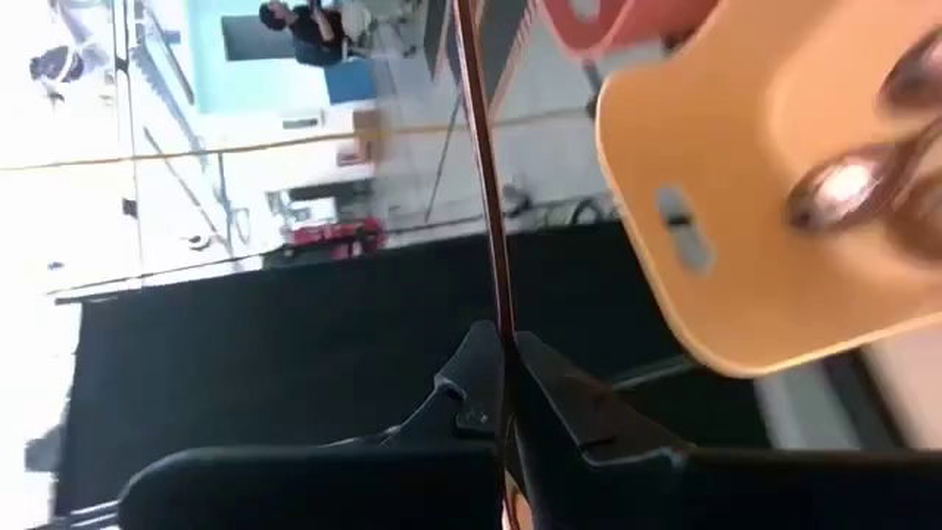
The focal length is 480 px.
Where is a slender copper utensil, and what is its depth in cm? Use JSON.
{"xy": [848, 189], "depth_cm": 25.4}
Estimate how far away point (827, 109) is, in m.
0.270
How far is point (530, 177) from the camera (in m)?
2.237
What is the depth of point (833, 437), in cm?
30.7
